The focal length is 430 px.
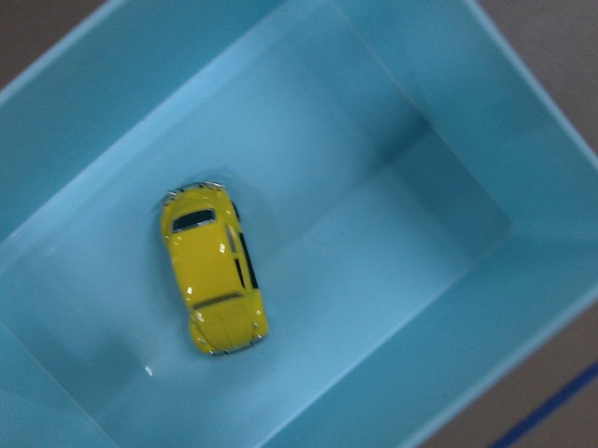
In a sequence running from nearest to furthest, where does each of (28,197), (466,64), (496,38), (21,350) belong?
(496,38)
(466,64)
(28,197)
(21,350)

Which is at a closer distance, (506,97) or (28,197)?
(506,97)

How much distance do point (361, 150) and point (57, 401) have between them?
10.31 inches

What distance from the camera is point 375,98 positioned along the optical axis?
29.0 cm

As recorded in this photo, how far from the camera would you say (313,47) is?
0.944ft

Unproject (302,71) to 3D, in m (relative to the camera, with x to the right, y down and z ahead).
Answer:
(0.002, -0.101, 0.288)

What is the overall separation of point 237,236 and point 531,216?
18.3 cm

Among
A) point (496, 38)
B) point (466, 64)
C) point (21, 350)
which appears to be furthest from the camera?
point (21, 350)

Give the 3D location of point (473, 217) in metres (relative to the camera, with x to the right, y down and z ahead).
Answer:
(0.118, -0.003, 0.292)

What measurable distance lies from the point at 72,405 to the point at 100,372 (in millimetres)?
29

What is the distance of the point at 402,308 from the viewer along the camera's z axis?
0.29m

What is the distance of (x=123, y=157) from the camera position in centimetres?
28.7

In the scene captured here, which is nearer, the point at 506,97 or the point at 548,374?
the point at 506,97

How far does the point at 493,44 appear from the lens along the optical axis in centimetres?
19.2

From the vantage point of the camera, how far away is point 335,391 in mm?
283

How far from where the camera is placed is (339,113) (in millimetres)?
290

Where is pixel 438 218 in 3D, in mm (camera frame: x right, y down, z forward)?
(95, -2, 293)

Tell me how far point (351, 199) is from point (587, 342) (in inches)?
7.70

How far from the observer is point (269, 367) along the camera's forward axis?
293 mm

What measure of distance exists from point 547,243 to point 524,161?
0.05 meters

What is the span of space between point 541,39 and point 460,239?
0.484ft

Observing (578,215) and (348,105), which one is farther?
(348,105)

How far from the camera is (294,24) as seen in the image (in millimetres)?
287
